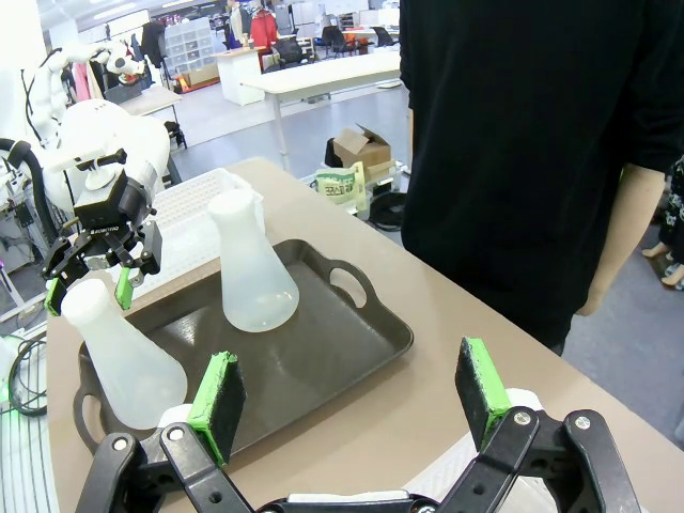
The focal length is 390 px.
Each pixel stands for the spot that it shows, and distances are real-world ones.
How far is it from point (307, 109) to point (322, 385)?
4.67m

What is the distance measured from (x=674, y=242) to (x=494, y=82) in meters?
2.12

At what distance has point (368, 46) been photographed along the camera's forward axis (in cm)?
600.4

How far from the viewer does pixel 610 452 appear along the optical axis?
0.07 meters

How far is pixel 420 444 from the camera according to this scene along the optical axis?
34.8 centimetres

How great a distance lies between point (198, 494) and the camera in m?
0.07

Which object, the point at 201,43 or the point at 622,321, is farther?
the point at 201,43

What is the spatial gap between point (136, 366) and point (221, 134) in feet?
14.10

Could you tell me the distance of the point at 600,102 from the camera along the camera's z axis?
31.0 cm

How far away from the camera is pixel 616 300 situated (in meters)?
1.58

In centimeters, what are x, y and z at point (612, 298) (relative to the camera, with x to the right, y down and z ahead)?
(133.7, 15.8, 159.3)

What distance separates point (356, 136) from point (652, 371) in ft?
6.85

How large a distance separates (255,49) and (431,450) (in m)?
5.83

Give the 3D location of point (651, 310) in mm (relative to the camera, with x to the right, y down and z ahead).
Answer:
(1534, 217, 1486)

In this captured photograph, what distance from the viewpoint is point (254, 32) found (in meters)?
5.29

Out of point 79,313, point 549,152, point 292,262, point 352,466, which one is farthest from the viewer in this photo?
point 292,262

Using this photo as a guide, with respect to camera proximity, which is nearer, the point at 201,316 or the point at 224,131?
the point at 201,316

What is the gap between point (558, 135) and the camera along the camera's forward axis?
0.35m

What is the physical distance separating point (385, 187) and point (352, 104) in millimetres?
2610

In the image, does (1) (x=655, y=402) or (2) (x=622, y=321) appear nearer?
(1) (x=655, y=402)

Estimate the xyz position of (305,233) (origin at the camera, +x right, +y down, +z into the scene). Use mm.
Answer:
(-67, -58, 673)

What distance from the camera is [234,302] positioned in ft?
1.51

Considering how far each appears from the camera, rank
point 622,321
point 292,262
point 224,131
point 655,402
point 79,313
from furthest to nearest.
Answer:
point 224,131 → point 622,321 → point 655,402 → point 292,262 → point 79,313
